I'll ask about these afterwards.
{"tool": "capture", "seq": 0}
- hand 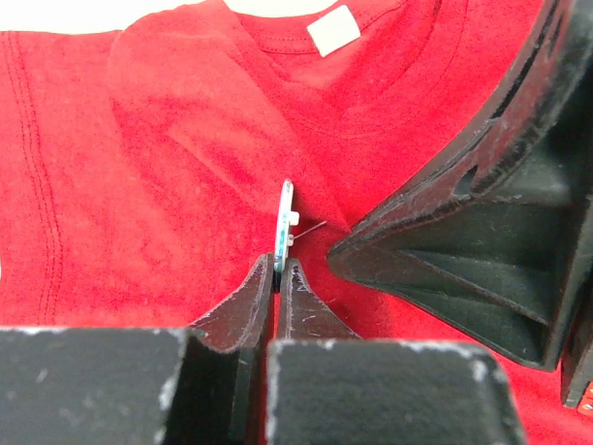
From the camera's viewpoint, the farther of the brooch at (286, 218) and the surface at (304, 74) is the surface at (304, 74).
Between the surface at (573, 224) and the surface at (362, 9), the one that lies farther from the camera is the surface at (362, 9).
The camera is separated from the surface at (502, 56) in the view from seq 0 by 9.3 inches.
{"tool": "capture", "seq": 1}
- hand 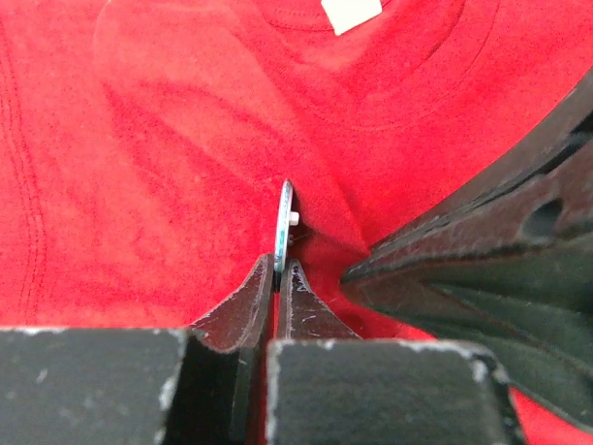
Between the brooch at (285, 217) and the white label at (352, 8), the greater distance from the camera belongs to the white label.
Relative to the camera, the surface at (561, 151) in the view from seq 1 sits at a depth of 2.8 inches.
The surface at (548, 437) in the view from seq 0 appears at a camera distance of 9.2 inches.
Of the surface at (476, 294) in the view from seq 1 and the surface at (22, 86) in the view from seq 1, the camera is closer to the surface at (476, 294) in the view from seq 1.
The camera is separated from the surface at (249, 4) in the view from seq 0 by 8.9 inches.
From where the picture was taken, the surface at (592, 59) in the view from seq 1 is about 8.4 inches away.
